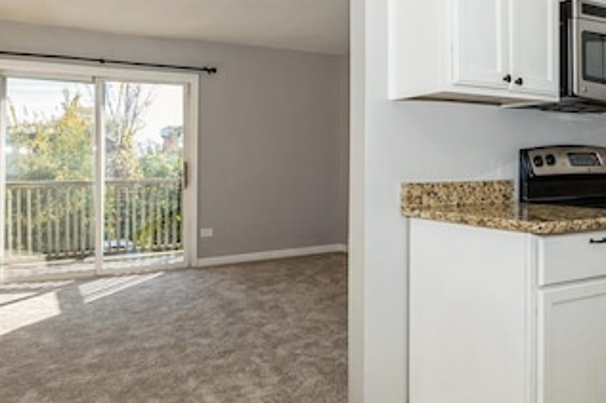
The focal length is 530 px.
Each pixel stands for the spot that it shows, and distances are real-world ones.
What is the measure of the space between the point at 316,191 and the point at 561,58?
173 inches

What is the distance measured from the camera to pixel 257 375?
2945mm

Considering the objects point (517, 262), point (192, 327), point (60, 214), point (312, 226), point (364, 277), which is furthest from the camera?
point (312, 226)

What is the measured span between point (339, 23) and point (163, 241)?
2.96m

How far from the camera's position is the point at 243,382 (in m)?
2.85

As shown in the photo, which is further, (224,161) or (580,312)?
(224,161)

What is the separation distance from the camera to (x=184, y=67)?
5.56 metres

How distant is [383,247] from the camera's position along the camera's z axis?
2282 mm

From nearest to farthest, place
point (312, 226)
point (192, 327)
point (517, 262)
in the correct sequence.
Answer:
point (517, 262) → point (192, 327) → point (312, 226)

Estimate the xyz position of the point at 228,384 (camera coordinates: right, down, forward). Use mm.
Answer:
(-389, 954, 2835)

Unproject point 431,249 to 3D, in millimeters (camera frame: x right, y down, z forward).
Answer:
(536, 194, 2212)

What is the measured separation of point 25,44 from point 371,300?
4.29m

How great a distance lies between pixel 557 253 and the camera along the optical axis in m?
1.80

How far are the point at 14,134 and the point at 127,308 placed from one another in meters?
2.15

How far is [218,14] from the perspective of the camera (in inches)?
183

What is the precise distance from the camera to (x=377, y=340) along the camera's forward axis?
2299 mm

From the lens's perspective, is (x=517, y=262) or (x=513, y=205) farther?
(x=513, y=205)

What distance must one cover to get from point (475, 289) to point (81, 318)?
3059 mm

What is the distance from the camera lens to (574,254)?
1853 millimetres

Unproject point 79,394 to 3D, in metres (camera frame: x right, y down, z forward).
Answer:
(-1.12, 0.96, 2.72)

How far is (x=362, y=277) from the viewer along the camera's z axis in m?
2.27

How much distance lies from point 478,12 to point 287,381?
6.71 ft

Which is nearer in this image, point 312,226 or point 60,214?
point 60,214
